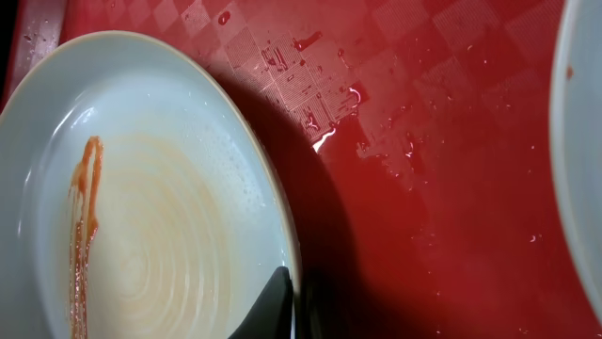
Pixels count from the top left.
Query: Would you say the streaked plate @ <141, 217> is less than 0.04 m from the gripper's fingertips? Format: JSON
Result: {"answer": false}
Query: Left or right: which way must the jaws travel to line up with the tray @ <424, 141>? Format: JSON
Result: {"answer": "right"}
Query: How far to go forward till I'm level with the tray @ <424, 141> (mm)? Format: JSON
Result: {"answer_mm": 10}
